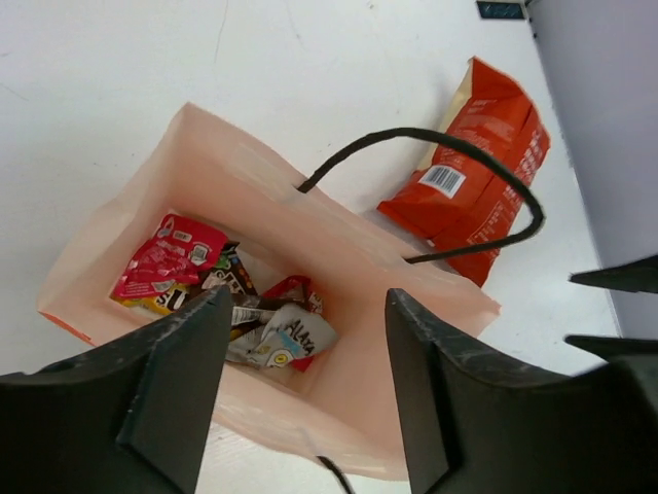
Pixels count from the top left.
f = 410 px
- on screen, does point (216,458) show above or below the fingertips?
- below
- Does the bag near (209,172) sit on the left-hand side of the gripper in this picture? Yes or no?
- yes
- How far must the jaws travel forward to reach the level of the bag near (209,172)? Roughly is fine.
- roughly 11 cm
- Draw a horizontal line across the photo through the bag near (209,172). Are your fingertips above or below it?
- below
